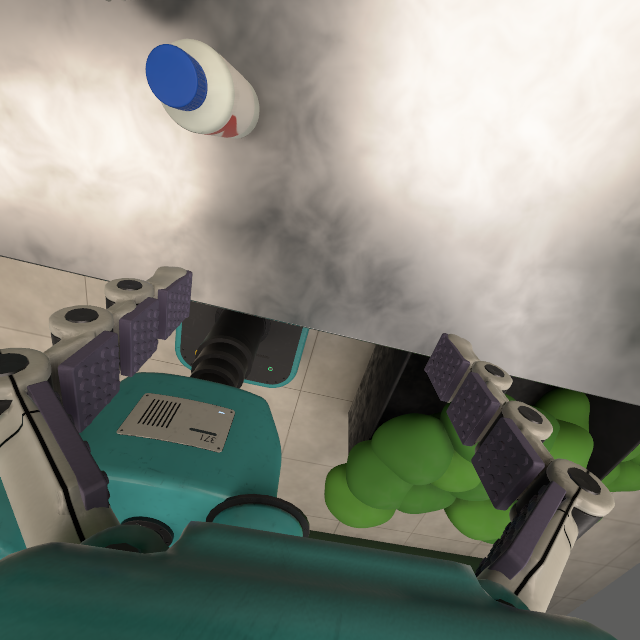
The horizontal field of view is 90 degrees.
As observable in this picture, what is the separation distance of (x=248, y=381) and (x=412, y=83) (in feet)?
3.69

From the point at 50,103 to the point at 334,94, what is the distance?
11.53 inches

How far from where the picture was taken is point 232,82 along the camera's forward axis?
230 millimetres

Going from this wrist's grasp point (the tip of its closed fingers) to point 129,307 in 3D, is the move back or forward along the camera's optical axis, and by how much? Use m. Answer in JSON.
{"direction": "back", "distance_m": 0.048}

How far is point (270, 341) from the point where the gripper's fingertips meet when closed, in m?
1.04

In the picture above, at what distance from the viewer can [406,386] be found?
1.55m

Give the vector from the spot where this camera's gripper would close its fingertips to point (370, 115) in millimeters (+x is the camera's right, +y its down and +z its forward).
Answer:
(54, -214, 181)

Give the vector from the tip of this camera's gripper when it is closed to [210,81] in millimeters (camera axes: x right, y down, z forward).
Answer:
(-73, -164, 67)

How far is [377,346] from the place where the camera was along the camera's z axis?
141.4 cm

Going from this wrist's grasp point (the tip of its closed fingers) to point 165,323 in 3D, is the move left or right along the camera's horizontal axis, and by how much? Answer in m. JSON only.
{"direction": "left", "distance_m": 0.058}

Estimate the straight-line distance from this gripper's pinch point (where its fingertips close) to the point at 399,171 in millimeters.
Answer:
279

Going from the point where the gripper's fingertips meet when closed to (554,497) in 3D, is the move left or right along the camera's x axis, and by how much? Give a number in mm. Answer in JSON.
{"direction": "right", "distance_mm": 59}

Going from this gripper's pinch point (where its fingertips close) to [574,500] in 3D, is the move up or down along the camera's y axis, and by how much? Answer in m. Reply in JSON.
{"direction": "down", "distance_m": 0.043}

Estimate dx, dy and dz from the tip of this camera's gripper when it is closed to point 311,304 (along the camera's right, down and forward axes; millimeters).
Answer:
(-10, -23, 282)

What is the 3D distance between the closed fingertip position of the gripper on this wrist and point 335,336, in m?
1.29

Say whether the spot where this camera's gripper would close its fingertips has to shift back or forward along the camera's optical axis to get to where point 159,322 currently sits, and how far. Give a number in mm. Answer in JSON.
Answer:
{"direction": "back", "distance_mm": 27}

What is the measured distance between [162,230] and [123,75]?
152 mm

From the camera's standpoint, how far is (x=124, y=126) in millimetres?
338

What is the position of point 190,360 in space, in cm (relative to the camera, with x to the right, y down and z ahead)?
(-49.5, 15.5, 121.9)

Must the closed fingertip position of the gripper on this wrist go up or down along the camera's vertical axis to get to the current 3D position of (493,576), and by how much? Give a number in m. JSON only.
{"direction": "down", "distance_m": 0.051}
